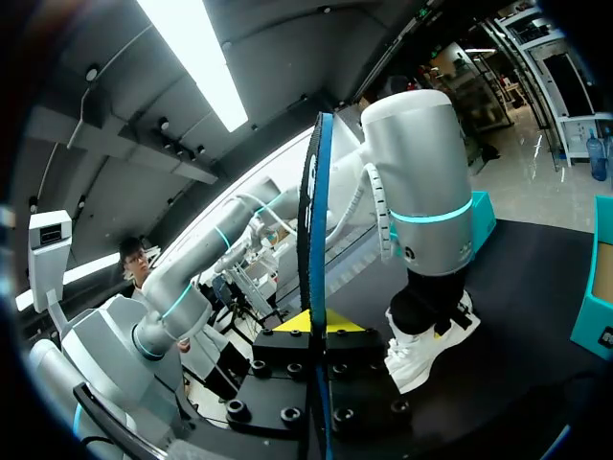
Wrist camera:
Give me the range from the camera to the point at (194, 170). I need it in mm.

Maybe 3175 millimeters.

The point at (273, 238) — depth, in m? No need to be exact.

Approximately 4.62 meters.

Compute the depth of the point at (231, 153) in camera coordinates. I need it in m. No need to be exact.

About 4.38 meters.

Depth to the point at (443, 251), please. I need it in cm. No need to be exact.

The camera is 18 centimeters from the point at (443, 251).

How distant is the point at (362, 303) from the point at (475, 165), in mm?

roughly 3153 millimeters

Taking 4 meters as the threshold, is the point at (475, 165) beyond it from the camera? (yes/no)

no

